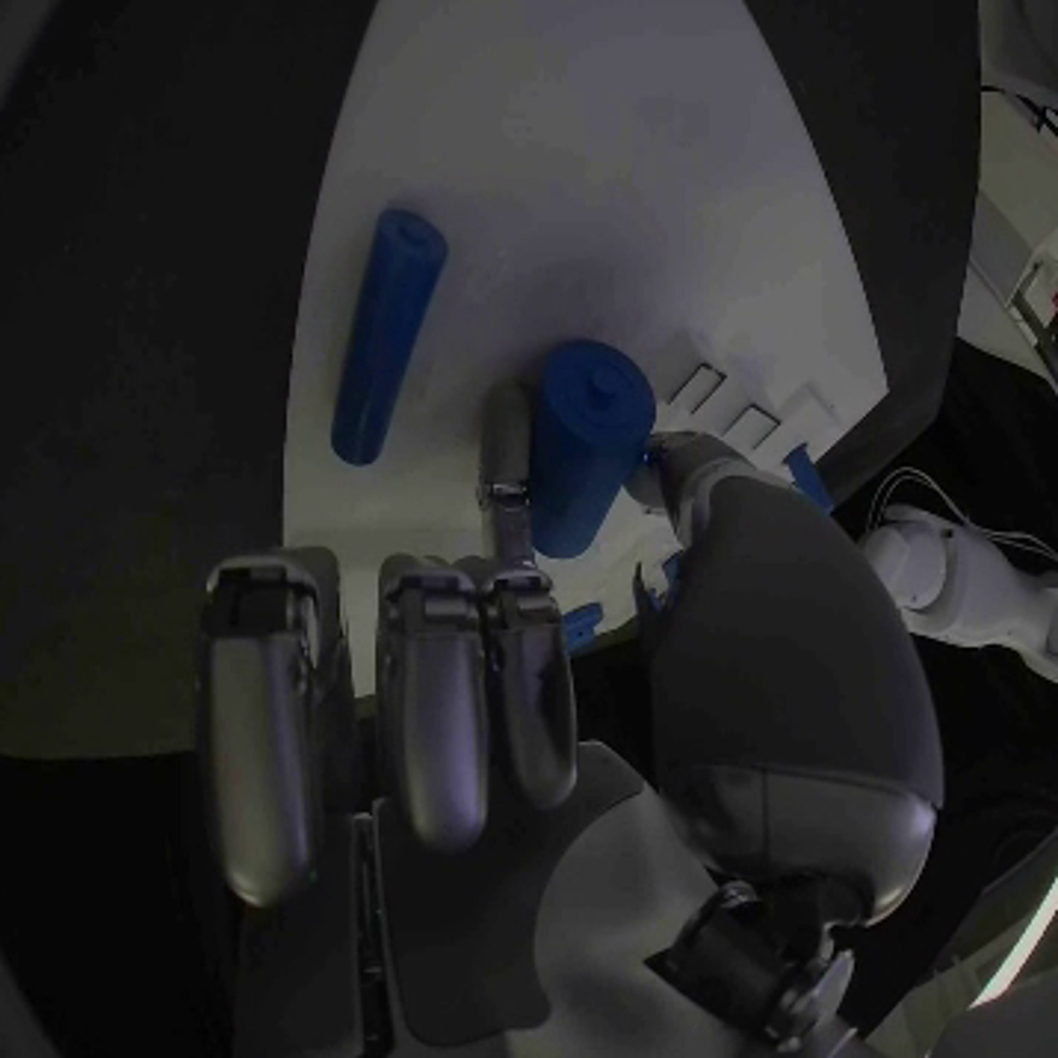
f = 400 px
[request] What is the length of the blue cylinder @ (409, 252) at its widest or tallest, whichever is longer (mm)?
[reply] 50 mm
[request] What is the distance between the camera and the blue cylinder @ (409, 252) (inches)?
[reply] 2.4 in
